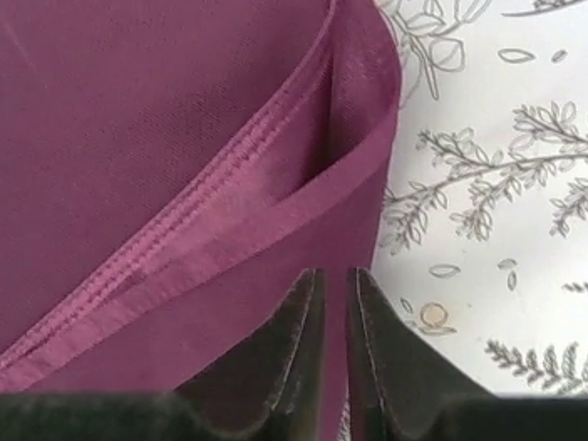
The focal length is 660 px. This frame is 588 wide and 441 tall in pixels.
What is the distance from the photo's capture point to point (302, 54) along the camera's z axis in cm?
16.8

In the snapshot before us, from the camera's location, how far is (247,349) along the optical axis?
0.322 ft

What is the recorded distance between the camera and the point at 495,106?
6.75 inches

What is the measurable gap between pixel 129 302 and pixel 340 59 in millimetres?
91

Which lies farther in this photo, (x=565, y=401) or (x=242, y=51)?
(x=242, y=51)

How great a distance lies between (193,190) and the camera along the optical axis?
7.12 inches

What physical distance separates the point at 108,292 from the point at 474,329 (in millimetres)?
107

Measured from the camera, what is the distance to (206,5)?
16.7 centimetres

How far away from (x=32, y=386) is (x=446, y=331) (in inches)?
4.92

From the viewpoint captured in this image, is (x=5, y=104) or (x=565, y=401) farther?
(x=5, y=104)

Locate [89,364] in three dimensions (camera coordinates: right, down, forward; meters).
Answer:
(-0.060, 0.043, 0.201)

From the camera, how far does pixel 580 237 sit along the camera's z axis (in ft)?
0.591

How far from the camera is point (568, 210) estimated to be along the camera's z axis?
17.8 centimetres

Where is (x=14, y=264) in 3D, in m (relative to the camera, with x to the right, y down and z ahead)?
(-0.079, 0.012, 0.193)

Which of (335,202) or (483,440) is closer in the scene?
(483,440)

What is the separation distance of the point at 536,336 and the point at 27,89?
0.519ft

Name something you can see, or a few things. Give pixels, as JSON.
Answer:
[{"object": "hem", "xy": [332, 287]}]

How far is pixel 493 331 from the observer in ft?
0.626
